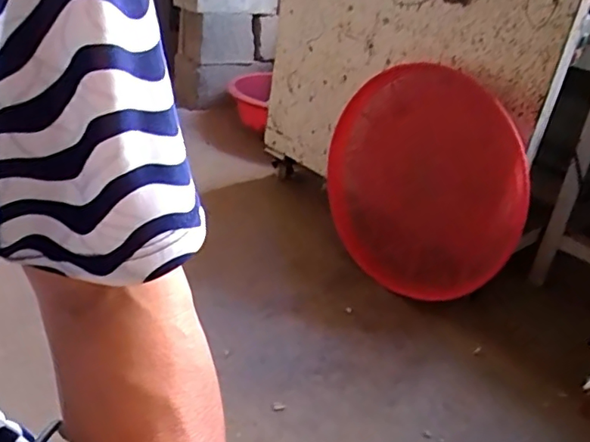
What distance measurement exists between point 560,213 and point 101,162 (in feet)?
4.351

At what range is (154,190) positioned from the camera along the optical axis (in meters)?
0.220

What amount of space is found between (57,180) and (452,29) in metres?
1.067

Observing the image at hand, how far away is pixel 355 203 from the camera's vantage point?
136.3cm

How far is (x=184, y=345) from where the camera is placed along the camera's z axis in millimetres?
268

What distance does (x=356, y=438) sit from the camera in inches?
35.15

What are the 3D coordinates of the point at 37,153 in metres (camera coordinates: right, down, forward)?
(-0.098, -0.026, 0.212)

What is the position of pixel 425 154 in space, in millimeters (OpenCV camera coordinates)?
(291, -147, 1242)

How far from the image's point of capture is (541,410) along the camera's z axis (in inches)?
39.54

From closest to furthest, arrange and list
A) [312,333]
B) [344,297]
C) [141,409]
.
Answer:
[141,409] < [312,333] < [344,297]

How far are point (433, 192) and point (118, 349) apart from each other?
105.2cm

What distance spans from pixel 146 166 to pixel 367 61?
1181mm

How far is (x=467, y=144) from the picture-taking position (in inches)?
44.75

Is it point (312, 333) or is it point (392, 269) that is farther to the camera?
point (392, 269)

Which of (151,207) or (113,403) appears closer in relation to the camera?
(151,207)

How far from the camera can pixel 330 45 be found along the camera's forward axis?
1397 mm

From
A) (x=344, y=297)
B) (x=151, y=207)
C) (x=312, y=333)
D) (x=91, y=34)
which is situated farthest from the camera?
(x=344, y=297)

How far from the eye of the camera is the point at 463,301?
125.3 cm

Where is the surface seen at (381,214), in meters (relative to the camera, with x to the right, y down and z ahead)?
(0.210, -0.016, 1.353)

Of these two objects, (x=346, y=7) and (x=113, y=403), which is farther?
(x=346, y=7)

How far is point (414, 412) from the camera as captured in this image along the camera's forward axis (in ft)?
3.106

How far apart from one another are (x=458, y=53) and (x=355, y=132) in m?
0.336

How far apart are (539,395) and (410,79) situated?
700mm
